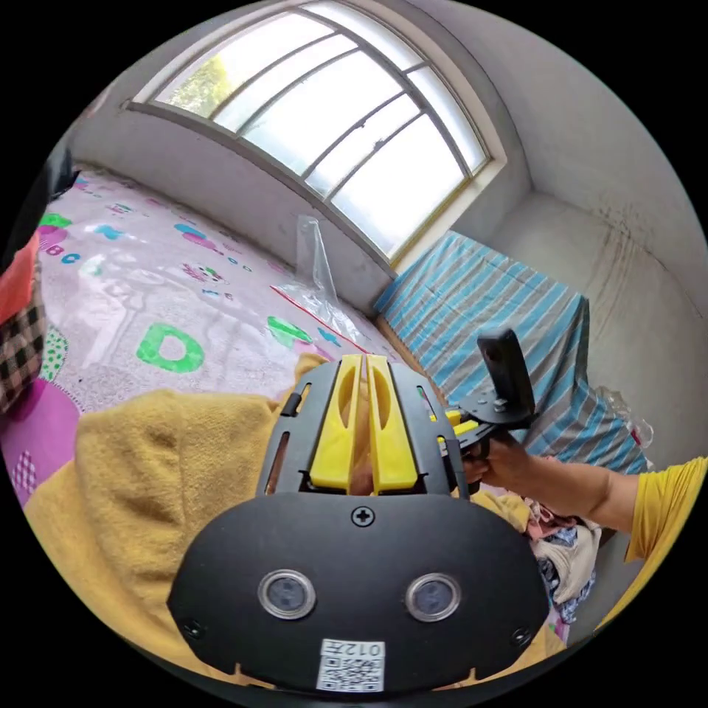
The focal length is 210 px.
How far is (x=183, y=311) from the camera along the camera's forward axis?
0.934 feet

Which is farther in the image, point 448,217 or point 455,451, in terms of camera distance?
point 448,217

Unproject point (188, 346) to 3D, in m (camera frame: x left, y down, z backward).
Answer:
(0.250, -0.019, -0.248)

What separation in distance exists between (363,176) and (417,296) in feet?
3.31

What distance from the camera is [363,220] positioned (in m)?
1.43

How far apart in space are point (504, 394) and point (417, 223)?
1937mm

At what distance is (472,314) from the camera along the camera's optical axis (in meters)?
1.09

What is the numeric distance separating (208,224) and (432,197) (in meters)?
1.79

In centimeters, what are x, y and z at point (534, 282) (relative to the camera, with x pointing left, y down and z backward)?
(-103.9, -44.3, -88.5)

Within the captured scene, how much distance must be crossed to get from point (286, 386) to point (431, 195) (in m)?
2.03

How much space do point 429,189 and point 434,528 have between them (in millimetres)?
2148

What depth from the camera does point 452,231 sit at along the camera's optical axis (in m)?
1.36

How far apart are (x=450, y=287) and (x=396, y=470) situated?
1.44 metres

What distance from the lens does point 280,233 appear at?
1081 mm

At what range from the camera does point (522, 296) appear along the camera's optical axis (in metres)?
0.92

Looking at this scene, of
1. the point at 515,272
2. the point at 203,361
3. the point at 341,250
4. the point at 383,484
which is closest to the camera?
the point at 383,484

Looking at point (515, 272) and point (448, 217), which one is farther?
point (448, 217)

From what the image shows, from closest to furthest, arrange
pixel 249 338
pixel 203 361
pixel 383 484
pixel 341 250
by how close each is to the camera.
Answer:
1. pixel 383 484
2. pixel 203 361
3. pixel 249 338
4. pixel 341 250

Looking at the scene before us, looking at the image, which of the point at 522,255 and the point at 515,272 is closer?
the point at 515,272

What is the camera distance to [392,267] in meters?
1.72

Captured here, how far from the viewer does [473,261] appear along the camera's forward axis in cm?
118.8

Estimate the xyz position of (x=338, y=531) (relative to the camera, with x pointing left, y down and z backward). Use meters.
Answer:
(0.005, 0.045, -0.042)

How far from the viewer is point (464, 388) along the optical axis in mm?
1011
